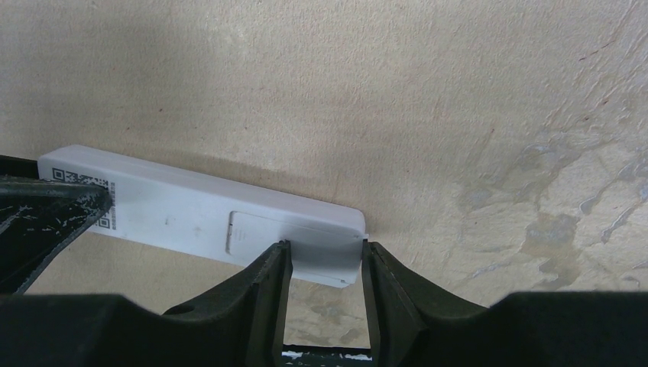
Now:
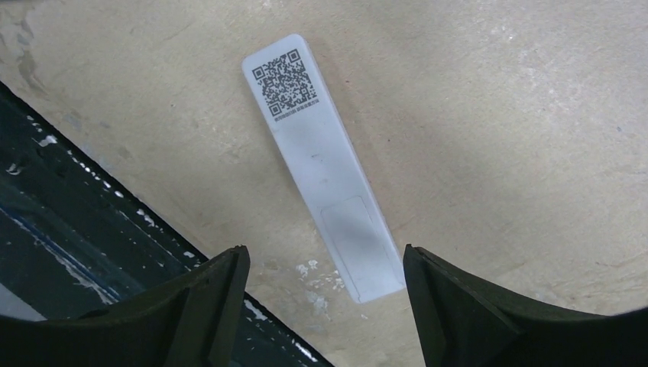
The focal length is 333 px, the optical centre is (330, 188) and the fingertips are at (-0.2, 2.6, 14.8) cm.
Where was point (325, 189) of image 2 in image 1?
[205, 234]
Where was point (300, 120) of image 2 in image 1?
[127, 211]
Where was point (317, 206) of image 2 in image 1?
[219, 252]
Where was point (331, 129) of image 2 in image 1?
[157, 191]
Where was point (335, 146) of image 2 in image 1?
[175, 199]
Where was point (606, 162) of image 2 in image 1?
out of view
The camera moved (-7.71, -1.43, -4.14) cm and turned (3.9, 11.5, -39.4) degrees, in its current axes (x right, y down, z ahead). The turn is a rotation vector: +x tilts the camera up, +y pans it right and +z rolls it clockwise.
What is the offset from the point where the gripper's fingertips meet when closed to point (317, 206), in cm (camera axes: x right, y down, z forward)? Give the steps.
In image 1: (219, 252)
Lens distortion: small
Corrected for the turn = (219, 252) rotated by (-3.9, -11.5, 39.4) degrees = (116, 163)
Parallax in x = 116 - 317 = -201 px
Pixels from centre = 116 - 330 = -214 px
Depth = (focal length · move right - pixels from centre · move ahead) / parallax = (333 · (-7.71) - (-214) · (-4.14)) / (-201) = (-2567.43 - 885.96) / (-201) = -3453.39 / (-201) = 17.2 cm
Right of the camera = (x - centre x) · depth / focal length = (317 - 330) · 17.2 / 333 = -0.7 cm
Down from the camera = (y - centre y) · depth / focal length = (206 - 188) · 17.2 / 333 = 0.9 cm
From the fingertips = (right, down, depth) - fingertips = (-0.7, 0.9, 17.2) - (-0.2, 2.6, 14.8) = (-0.5, -1.7, 2.4) cm
Between the fingers? no
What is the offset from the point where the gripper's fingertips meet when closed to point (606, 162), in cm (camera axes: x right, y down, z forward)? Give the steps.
In image 1: out of view, so can't triangulate
Depth by eye ≈ 18.3 cm
Right of the camera ≈ 15.4 cm
Down from the camera ≈ -1.4 cm
From the fingertips = (right, down, depth) - fingertips = (15.4, -1.4, 18.3) - (-0.2, 2.6, 14.8) = (15.6, -4.0, 3.5) cm
Between the fingers? no
